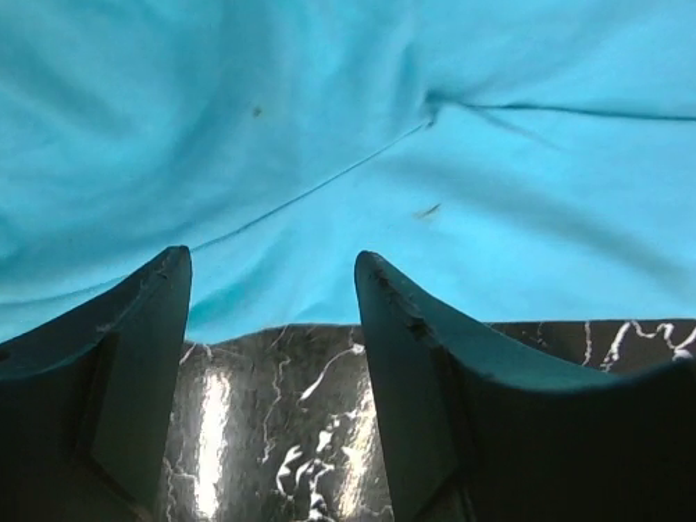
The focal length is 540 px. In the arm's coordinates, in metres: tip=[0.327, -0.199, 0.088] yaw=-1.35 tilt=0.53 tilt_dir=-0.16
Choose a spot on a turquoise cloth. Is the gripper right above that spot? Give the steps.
Turquoise cloth: pixel (279, 64)
Where the gripper would land: (237, 180)
Error right in the picture ≈ 0.017 m
Error up in the picture ≈ 0.042 m
Picture right, in the arm's axes = (cos(yaw), sin(yaw)) = (cos(-1.35), sin(-1.35)) = (0.219, -0.976)
Picture up, in the arm's axes = (-sin(yaw), cos(yaw)) = (0.976, 0.219)
Move = error right × picture right + error up × picture up = 0.017 × (0.219, -0.976) + 0.042 × (0.976, 0.219) = (0.045, -0.007) m
New position = tip + move = (0.327, -0.199) + (0.045, -0.007) = (0.372, -0.206) m
Length of the move = √(0.045² + (-0.007)²) = 0.046 m
Lined up (within 0.02 m)? 0.046 ≥ 0.02, so no
